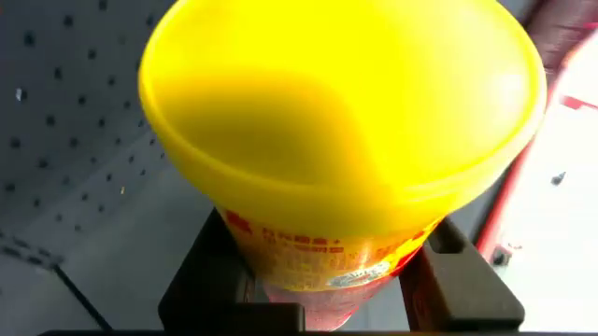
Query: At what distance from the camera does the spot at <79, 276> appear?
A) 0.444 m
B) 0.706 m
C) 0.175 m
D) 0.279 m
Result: D
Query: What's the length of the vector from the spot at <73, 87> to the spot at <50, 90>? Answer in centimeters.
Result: 1.4 cm
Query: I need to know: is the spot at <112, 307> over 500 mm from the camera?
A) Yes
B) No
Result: B
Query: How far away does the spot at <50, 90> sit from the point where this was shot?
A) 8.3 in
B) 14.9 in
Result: A
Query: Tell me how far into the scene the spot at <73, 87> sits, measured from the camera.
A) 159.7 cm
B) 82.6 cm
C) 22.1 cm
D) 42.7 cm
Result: C
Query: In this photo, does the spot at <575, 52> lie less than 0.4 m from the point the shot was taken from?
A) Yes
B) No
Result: A
